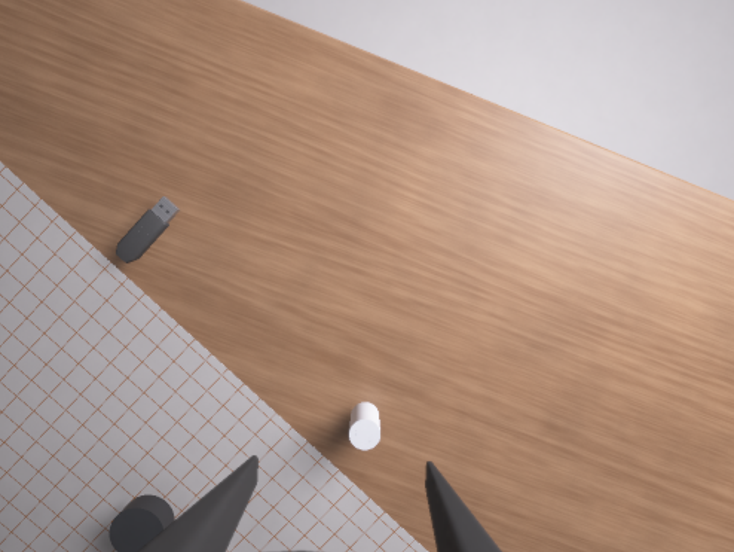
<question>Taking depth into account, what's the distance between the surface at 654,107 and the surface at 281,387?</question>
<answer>52.7 in</answer>
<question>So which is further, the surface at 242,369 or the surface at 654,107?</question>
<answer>The surface at 654,107</answer>
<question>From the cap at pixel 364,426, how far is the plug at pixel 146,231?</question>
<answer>7.2 in</answer>
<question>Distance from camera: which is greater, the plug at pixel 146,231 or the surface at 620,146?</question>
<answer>The surface at 620,146</answer>
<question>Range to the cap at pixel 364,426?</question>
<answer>9.9 in</answer>
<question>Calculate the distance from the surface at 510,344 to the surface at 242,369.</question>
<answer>7.1 in</answer>
